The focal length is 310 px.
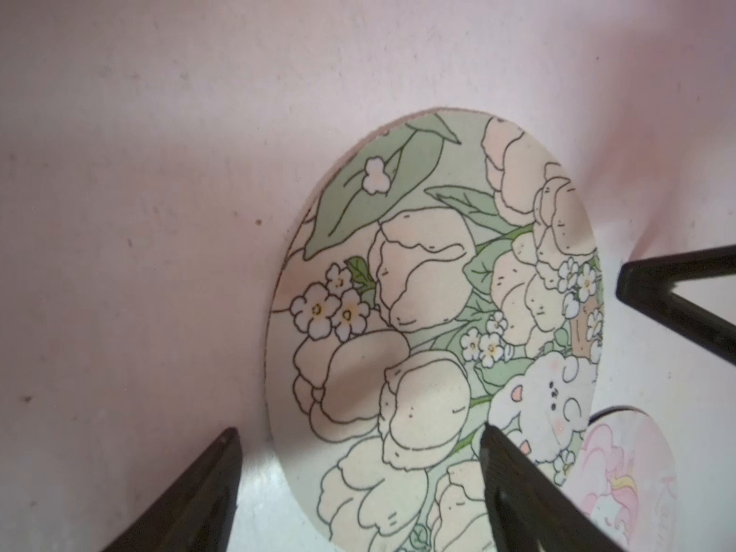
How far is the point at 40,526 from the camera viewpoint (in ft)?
0.247

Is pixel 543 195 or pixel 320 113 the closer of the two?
pixel 320 113

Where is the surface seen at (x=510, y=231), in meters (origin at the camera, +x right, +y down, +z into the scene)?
(0.063, -0.018, 0.139)

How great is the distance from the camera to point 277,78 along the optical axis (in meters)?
0.091

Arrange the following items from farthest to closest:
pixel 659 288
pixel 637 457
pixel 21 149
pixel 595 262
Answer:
pixel 637 457 → pixel 595 262 → pixel 659 288 → pixel 21 149

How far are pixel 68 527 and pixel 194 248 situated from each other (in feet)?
0.246

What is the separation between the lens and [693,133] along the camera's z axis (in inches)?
7.99

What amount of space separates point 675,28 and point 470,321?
8.22 inches

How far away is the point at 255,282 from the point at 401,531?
111 mm

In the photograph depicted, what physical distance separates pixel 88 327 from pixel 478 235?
133 millimetres

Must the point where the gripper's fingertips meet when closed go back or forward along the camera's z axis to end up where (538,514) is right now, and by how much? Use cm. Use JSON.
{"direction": "back", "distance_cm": 2.9}

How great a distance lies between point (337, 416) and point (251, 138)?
90 millimetres

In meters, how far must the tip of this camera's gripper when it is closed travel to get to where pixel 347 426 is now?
0.016

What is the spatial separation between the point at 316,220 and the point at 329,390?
0.055 m

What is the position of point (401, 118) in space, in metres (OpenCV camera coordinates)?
(0.012, -0.053, 0.110)

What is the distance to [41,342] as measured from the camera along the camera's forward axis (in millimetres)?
72

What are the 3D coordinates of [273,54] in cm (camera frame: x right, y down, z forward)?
(-2.8, -6.2, 9.0)

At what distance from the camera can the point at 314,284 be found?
0.102 meters

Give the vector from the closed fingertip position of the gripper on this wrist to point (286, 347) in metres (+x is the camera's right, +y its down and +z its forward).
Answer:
(-0.023, -0.027, 0.004)

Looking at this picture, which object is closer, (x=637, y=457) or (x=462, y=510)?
(x=462, y=510)

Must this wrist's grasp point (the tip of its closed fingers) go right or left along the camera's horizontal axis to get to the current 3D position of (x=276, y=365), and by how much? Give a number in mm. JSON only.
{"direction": "left", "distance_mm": 26}

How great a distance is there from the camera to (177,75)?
8.0 centimetres

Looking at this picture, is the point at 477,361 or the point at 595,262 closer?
the point at 477,361

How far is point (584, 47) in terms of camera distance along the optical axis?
15.0 centimetres

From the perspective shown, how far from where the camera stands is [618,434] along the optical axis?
191mm

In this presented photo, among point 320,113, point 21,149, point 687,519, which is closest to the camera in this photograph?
point 21,149

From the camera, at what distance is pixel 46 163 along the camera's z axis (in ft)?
0.230
